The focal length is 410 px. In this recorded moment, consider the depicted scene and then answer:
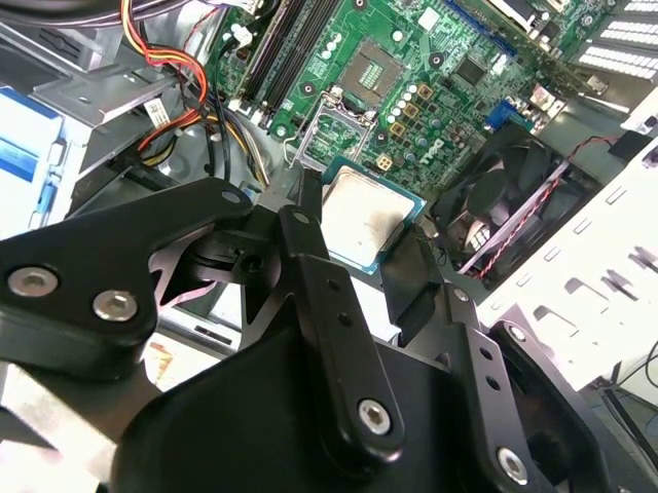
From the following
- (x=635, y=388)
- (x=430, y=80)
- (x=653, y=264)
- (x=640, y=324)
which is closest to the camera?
(x=430, y=80)

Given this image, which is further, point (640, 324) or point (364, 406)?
point (640, 324)

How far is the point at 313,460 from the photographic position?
6.1 centimetres

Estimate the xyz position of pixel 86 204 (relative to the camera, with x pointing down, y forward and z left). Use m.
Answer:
(-0.028, 0.291, 0.174)

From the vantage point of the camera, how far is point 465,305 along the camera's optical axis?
0.375 feet

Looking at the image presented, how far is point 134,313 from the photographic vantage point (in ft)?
0.218

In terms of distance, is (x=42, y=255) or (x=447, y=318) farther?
(x=447, y=318)

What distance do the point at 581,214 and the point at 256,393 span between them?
0.219 metres

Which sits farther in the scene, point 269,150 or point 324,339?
point 269,150

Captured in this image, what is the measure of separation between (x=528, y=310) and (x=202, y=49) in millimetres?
433

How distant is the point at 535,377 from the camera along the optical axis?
4.01 inches

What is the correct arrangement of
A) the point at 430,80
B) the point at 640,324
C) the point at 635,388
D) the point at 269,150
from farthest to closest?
the point at 635,388 → the point at 640,324 → the point at 269,150 → the point at 430,80

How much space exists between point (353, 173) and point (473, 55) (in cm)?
24.3

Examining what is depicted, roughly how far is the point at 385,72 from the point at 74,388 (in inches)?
12.68

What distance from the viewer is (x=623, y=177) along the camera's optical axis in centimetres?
20.9

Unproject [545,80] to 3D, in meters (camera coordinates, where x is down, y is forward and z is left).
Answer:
(-0.134, 0.328, -0.177)

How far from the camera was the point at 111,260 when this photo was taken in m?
0.074

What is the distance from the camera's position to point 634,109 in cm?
23.9

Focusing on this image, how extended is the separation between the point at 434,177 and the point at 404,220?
0.243m

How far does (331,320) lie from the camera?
0.260ft

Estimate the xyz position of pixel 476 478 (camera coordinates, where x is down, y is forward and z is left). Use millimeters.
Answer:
(38, 65, -24)

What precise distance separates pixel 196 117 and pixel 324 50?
4.47 inches

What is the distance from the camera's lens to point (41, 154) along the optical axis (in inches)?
8.27
